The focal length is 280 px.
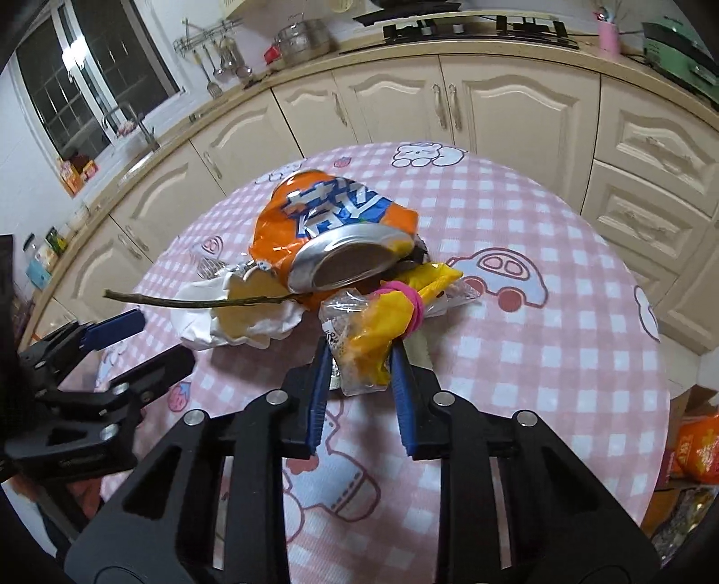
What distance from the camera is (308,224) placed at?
15.4cm

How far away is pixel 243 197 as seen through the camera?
0.345 metres

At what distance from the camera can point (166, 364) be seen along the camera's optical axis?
10.8 centimetres

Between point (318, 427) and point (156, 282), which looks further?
point (156, 282)

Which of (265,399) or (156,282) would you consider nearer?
(265,399)

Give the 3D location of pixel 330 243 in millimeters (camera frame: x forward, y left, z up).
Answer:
(119, 13, 14)

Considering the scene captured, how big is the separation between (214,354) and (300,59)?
1.506 metres

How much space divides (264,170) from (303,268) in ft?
3.927

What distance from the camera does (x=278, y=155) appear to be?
3.813 feet

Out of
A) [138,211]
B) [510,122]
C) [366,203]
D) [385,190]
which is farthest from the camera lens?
[138,211]

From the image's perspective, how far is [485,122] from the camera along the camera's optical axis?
592 mm

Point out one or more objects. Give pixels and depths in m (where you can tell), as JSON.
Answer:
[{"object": "pink checked tablecloth", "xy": [561, 360], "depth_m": 0.115}, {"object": "thin twig", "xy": [198, 304]}, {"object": "crushed orange soda can", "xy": [333, 234], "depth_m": 0.121}]

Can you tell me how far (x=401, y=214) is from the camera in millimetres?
149

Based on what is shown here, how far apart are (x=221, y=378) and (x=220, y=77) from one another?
5.843 ft

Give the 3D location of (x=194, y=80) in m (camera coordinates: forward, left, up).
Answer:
(1.086, 0.972, 1.146)

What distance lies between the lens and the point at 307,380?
9.0 cm

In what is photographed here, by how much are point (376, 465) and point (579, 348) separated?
12.5cm

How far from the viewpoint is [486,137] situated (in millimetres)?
626
